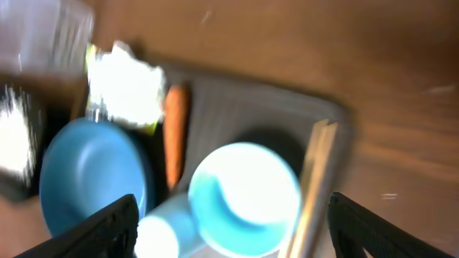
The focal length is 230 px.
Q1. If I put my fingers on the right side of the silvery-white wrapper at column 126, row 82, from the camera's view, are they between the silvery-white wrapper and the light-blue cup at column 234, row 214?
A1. Yes

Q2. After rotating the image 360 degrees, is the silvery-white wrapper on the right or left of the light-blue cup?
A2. Left

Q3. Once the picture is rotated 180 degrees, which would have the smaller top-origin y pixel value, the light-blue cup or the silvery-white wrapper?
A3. The light-blue cup

